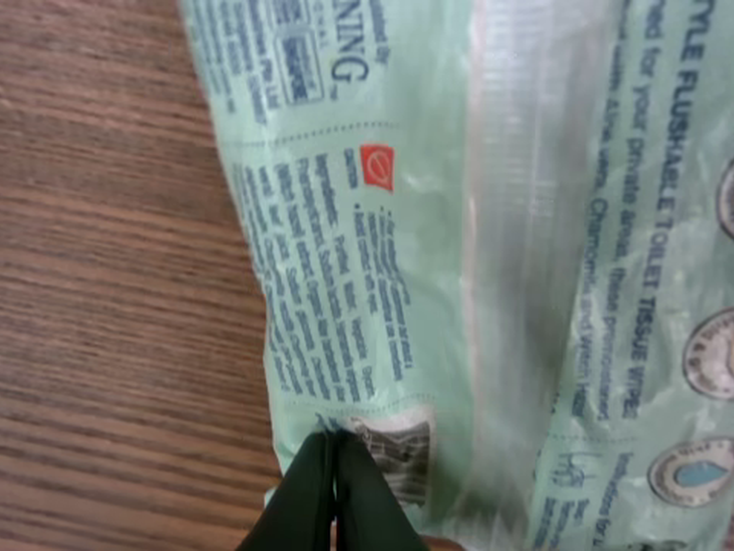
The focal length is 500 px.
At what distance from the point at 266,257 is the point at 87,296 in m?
0.038

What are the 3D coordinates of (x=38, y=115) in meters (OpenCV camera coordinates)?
(-0.059, -0.029, 0.085)

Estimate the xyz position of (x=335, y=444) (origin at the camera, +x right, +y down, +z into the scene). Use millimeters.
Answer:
(-6, 32, 94)

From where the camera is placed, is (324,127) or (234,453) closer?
(324,127)

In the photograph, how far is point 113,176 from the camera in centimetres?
8.8

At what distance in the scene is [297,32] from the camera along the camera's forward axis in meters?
0.078

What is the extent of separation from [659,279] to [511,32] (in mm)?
49

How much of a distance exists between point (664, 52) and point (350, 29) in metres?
0.049

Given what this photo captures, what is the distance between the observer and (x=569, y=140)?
0.273 feet

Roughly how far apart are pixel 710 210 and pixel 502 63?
0.043 m

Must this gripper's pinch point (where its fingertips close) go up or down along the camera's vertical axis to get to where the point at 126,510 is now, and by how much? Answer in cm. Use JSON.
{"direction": "down", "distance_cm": 2.0}

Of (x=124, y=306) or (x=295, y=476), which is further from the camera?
(x=124, y=306)

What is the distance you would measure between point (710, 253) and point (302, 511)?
3.10 inches

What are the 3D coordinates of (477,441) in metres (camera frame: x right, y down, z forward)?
(0.022, 0.033, 0.099)

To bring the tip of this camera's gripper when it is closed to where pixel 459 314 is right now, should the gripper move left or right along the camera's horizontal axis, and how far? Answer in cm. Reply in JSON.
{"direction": "right", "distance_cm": 2.3}

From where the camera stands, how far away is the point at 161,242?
0.092 meters

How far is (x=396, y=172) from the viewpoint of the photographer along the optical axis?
8.6cm

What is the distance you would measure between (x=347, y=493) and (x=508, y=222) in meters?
0.051

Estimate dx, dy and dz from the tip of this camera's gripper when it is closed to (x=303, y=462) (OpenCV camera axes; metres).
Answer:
(-0.004, -0.005, -0.018)

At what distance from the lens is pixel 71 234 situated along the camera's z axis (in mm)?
91

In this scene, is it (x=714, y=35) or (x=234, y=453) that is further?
(x=234, y=453)

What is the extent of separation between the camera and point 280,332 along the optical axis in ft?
0.309

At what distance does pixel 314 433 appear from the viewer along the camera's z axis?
90mm

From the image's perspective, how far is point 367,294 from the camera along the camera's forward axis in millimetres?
91

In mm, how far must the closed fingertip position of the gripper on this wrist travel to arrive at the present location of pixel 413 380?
21
